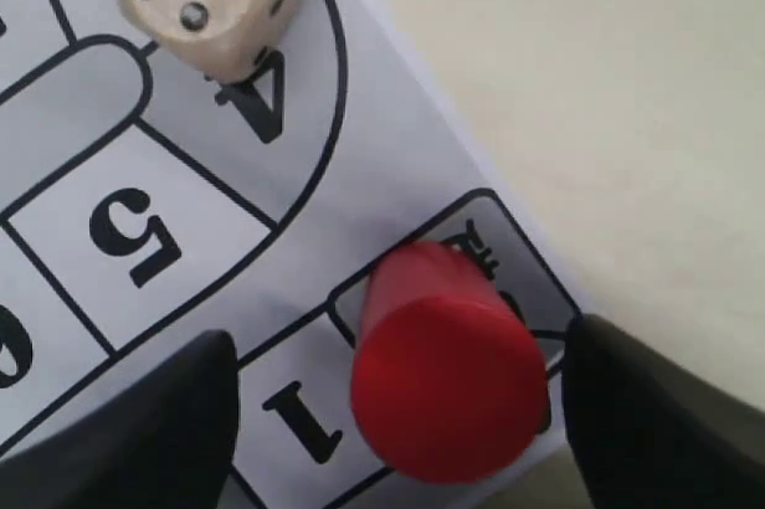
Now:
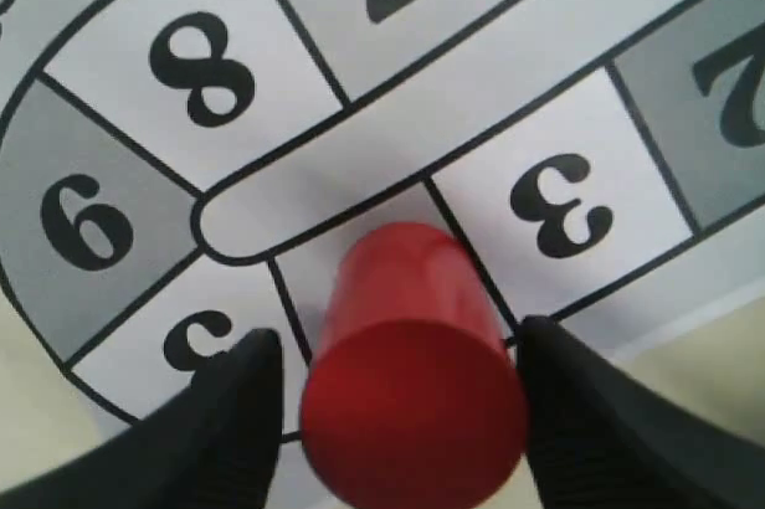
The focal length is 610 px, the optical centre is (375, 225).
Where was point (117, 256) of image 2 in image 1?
out of view
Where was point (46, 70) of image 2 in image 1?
out of view
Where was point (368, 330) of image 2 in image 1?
moved
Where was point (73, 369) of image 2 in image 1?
out of view
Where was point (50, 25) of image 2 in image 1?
out of view
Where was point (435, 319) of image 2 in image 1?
moved
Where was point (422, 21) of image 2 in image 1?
out of view
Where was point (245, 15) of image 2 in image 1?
out of view
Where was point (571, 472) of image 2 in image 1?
on the gripper
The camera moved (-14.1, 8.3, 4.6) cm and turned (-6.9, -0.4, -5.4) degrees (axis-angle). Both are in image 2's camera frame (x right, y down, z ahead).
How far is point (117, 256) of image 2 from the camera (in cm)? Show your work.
In image 1: out of view, so can't triangulate
Estimated depth ≈ 14.4 cm
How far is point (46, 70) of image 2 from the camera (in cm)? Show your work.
In image 1: out of view, so can't triangulate
Estimated depth ≈ 13.5 cm
